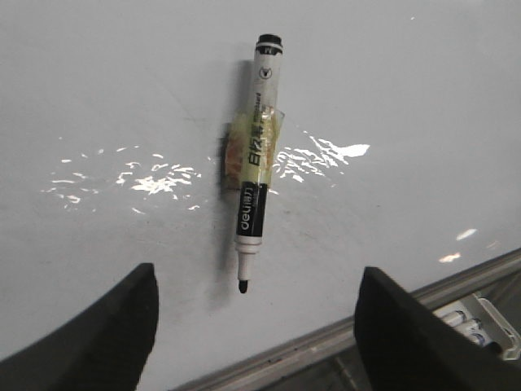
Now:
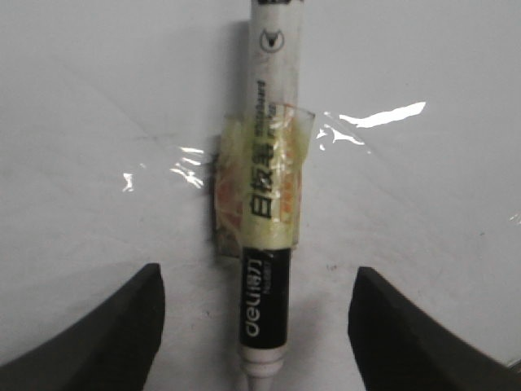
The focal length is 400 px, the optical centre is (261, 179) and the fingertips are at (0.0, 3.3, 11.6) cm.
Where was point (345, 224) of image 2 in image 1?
[296, 187]
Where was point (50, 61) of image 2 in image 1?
[142, 68]
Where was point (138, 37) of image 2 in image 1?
[190, 62]
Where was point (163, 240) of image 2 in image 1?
[192, 180]
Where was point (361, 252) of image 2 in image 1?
[304, 206]
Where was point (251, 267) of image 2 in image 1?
[246, 192]
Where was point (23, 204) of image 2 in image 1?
[123, 147]
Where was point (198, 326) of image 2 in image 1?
[208, 234]
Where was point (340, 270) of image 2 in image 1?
[291, 215]
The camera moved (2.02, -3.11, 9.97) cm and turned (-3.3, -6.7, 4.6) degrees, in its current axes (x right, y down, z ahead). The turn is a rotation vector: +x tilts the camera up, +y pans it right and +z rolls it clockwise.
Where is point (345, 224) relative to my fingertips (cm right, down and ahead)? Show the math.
In image 1: (296, 187)
Lens distortion: small
Without the rotation = (296, 187) rotated by (3.3, 6.7, -4.6) degrees = (343, 159)
Parallax in y = 159 - 224 = -65 px
Pixels from centre = 159 - 179 = -20 px
Depth = (focal length · move down - pixels from centre · move ahead) / parallax = (400 · (-3.11) - (-20) · 9.97) / (-65) = (-1244 - (-199.4)) / (-65) = -1044.6 / (-65) = 16.1 cm
Right of the camera = (x - centre x) · depth / focal length = (345 - 261) · 16.1 / 400 = 3.4 cm
Down from the camera = (y - centre y) · depth / focal length = (224 - 179) · 16.1 / 400 = 1.8 cm
From the fingertips = (right, down, depth) - fingertips = (3.4, 1.8, 16.1) - (0.0, 3.3, 11.6) = (3.4, -1.5, 4.5) cm
Between the fingers? no
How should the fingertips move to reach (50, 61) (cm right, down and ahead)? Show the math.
In image 1: (142, 68)
Lens distortion: small
Without the rotation = (142, 68) rotated by (3.3, 6.7, -4.6) degrees = (181, 54)
Parallax in x = 181 - 50 = 131 px
Pixels from centre = 181 - 261 = -80 px
Depth = (focal length · move right - pixels from centre · move ahead) / parallax = (400 · 2.02 - (-80) · 9.97) / 131 = (808 - (-797.6)) / 131 = 1605.6 / 131 = 12.3 cm
Right of the camera = (x - centre x) · depth / focal length = (50 - 261) · 12.3 / 400 = -6.5 cm
Down from the camera = (y - centre y) · depth / focal length = (61 - 179) · 12.3 / 400 = -3.6 cm
From the fingertips = (right, down, depth) - fingertips = (-6.5, -3.6, 12.3) - (0.0, 3.3, 11.6) = (-6.5, -6.9, 0.7) cm
Between the fingers? no
